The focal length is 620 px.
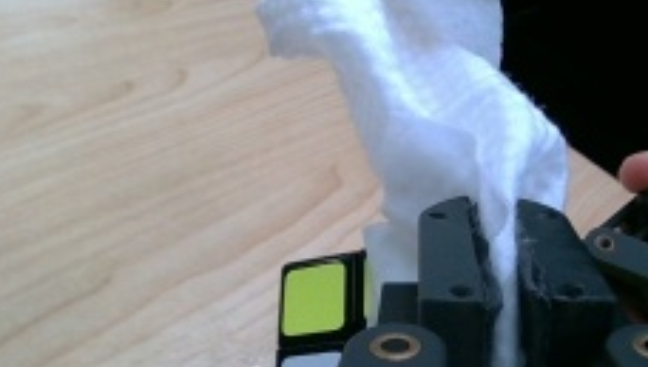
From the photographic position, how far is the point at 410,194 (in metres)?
0.128

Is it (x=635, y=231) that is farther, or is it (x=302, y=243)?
(x=302, y=243)

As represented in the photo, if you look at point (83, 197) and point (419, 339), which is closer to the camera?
point (419, 339)

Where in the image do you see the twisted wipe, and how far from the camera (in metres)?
[422,86], 0.124 metres

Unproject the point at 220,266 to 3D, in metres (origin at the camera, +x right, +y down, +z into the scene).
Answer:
(-0.040, 0.033, 0.254)

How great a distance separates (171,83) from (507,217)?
0.889ft

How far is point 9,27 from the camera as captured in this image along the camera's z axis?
0.335 m

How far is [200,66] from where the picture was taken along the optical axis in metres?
0.364

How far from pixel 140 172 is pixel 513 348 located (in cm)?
22.6

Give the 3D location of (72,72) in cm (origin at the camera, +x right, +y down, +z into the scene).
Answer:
(-11.7, -5.1, 32.2)

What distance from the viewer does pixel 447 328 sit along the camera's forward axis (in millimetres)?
77

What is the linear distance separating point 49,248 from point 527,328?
0.199 meters

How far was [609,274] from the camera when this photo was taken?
14.9 centimetres

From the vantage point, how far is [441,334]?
0.254ft

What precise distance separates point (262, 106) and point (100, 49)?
0.084 metres

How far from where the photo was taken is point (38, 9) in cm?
35.5

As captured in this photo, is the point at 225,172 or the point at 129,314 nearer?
the point at 129,314

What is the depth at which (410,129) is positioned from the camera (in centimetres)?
12.0

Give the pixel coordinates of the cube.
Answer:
(322, 320)
